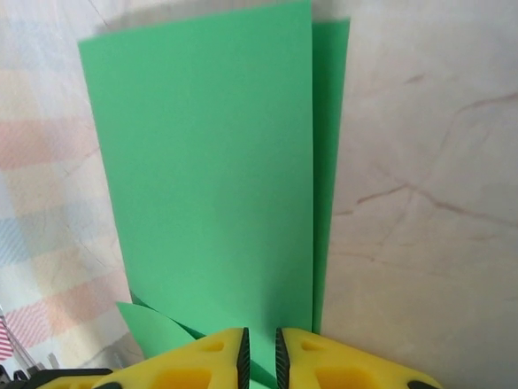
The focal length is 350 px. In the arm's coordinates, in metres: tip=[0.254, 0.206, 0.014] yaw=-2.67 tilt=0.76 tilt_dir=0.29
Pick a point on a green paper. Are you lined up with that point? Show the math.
Green paper: at (201, 101)
Where the gripper would land if lowered straight down: (268, 340)
Error right in the image: about -0.020 m
Error up in the image: about 0.062 m
Image right, in the arm's axes = (cos(yaw), sin(yaw)) = (cos(-2.67), sin(-2.67)) = (-0.891, -0.454)
Image up, in the arm's axes = (-sin(yaw), cos(yaw)) = (0.454, -0.891)
Move = error right * image right + error up * image up = -0.020 * (-0.891, -0.454) + 0.062 * (0.454, -0.891) = (0.046, -0.046) m
Goal = tip + move = (0.254, 0.206) + (0.046, -0.046) = (0.300, 0.160) m
Length of the move = sqrt(0.046^2 + (-0.046)^2) = 0.065 m
Lined up (within 0.02 m)? 0.065 >= 0.02, so no
